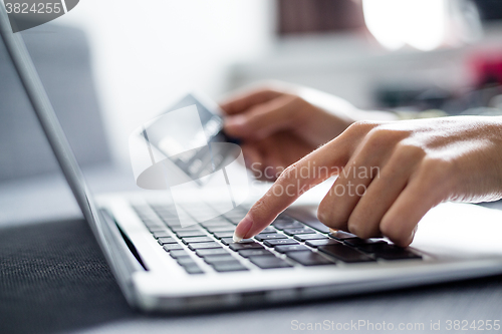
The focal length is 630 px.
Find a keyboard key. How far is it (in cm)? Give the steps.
Location: (344, 253)
Endpoints: (318, 247), (373, 260)
Span in the image = √((373 − 318)² + (260 − 247)²) = 57 px
True span ≈ 3.3 cm
Distance from the camera = focal length × true span ÷ span in the image = 630 × 3.3 ÷ 57 = 36.5 cm
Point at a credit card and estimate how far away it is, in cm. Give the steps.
Location: (206, 134)
Endpoints: (166, 111), (219, 168)
Span in the image = √((219 − 166)² + (168 − 111)²) = 78 px
True span ≈ 7.3 cm
Distance from the camera = focal length × true span ÷ span in the image = 630 × 7.3 ÷ 78 = 59.0 cm
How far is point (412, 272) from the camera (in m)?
0.333
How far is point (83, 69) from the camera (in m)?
0.926
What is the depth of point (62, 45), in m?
0.867
